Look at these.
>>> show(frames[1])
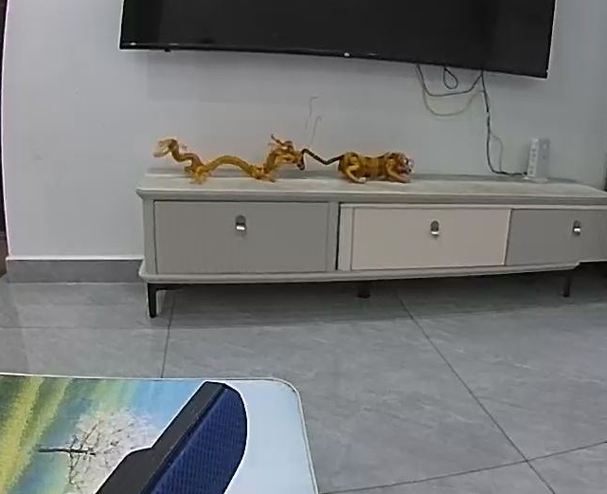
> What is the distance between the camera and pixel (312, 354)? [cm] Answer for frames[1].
167
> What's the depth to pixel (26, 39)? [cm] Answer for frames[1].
186
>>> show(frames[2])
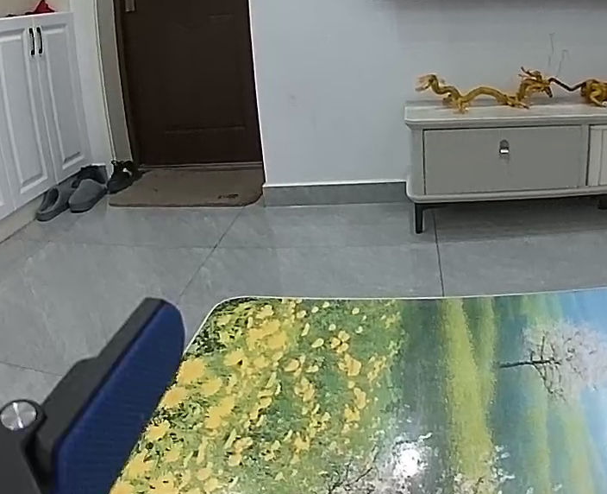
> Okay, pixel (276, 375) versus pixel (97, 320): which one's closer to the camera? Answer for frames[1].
pixel (276, 375)
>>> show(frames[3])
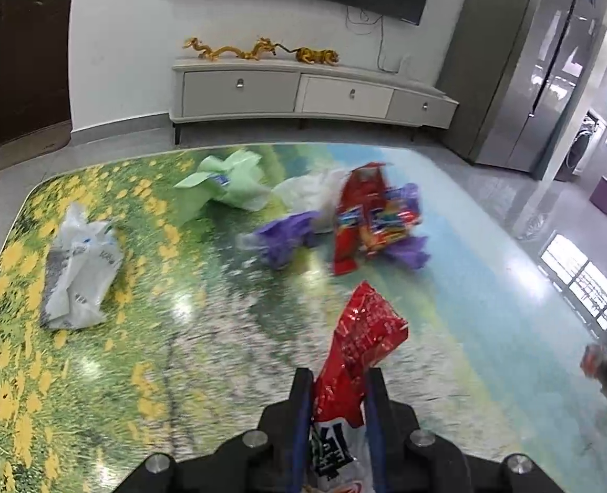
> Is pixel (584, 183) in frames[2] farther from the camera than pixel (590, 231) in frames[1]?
Nope.
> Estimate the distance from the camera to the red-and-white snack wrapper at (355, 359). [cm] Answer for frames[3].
11
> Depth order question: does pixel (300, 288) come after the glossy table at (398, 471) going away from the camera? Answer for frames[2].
Yep.
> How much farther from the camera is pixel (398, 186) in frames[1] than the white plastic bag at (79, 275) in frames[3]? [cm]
177
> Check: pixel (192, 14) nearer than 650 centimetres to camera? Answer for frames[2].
Yep.
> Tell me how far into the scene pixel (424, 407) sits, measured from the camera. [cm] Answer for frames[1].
138
